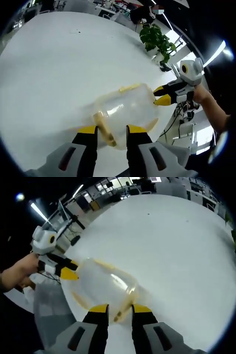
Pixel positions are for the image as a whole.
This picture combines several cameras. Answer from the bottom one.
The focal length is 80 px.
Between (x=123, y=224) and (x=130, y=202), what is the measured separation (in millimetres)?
408

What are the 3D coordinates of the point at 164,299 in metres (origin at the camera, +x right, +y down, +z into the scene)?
(0.110, 0.075, 0.155)

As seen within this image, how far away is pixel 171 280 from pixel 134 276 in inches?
4.00

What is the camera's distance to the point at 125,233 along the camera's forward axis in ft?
1.042

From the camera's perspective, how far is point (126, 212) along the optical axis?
0.426m

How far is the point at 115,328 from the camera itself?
165mm

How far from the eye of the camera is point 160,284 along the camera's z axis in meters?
0.175

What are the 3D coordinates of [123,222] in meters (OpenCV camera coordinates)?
(0.024, -0.241, 0.368)

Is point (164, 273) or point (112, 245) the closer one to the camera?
point (164, 273)

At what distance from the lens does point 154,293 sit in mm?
173

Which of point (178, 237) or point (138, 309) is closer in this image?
point (138, 309)

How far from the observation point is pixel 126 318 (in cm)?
17.1

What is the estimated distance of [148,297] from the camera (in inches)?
6.87

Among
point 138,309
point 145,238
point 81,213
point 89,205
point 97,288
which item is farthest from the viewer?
point 81,213

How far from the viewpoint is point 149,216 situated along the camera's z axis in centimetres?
31.7

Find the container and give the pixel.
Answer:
[107, 284]

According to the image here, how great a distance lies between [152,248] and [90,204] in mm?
4938

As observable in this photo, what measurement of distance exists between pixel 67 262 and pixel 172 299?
0.323 metres
